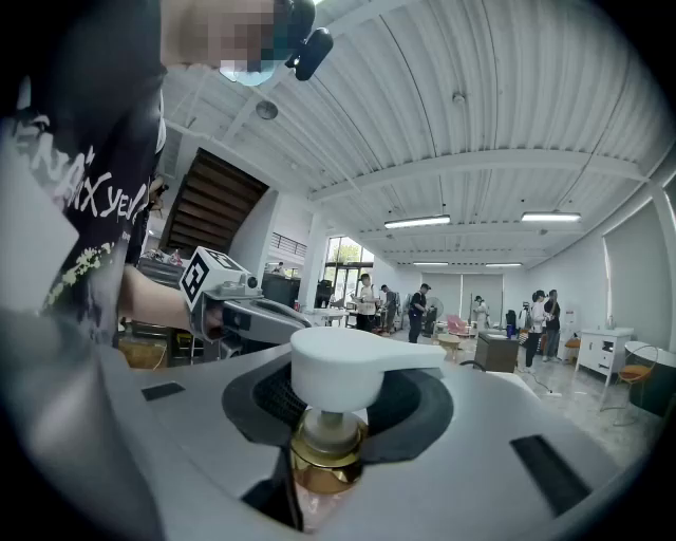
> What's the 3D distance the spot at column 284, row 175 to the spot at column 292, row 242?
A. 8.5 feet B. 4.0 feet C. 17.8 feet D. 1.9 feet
C
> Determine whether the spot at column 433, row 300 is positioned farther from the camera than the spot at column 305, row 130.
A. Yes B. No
A
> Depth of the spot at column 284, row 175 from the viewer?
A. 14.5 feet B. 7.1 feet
B
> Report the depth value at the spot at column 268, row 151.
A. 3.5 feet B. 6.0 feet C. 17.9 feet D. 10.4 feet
B
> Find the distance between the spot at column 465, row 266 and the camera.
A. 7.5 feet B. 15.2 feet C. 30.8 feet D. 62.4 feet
B
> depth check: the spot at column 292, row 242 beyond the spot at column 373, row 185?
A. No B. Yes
B
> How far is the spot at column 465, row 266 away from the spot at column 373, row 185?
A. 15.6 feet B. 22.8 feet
A
